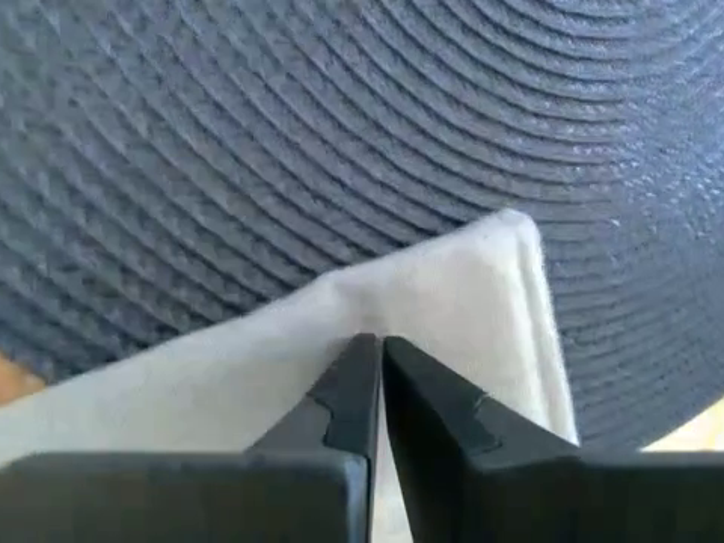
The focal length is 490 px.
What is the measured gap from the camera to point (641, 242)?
0.528ft

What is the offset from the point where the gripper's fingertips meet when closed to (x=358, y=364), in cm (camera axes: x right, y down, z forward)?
(-0.6, -0.4, -2.4)

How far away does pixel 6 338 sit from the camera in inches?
3.56

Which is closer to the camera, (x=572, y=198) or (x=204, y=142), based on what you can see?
(x=204, y=142)

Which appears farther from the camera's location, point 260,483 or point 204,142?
point 204,142

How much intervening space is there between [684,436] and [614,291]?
80mm

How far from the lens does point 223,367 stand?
4.15 inches

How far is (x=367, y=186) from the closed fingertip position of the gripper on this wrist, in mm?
42

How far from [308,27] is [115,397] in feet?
0.293

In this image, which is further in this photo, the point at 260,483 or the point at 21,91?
the point at 21,91

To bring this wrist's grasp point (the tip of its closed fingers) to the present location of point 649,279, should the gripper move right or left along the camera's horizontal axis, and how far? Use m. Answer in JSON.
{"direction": "right", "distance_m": 0.089}

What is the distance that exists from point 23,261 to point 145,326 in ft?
0.085

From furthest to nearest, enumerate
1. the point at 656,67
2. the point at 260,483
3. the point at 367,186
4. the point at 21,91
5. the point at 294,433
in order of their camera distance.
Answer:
the point at 656,67 > the point at 367,186 > the point at 21,91 > the point at 294,433 > the point at 260,483

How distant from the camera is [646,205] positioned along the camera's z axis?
6.30 inches

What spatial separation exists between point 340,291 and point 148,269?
0.138 ft

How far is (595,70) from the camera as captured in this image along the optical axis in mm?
143

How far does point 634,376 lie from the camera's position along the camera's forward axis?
0.167 metres

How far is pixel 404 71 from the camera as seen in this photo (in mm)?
119

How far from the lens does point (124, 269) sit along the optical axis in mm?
98

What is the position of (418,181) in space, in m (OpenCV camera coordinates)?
(0.014, -0.023, 0.124)

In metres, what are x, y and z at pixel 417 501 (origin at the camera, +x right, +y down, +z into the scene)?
(0.009, 0.037, 0.079)

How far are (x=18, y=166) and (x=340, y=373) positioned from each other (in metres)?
0.071

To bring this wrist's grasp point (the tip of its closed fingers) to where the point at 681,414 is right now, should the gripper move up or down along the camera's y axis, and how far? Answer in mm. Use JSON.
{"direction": "down", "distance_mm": 33}

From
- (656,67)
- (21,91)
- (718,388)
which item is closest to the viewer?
(21,91)

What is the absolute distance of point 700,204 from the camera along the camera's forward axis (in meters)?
0.171

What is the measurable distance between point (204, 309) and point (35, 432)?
0.131ft

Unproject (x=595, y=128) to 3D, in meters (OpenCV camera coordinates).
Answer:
(0.069, -0.042, 0.147)
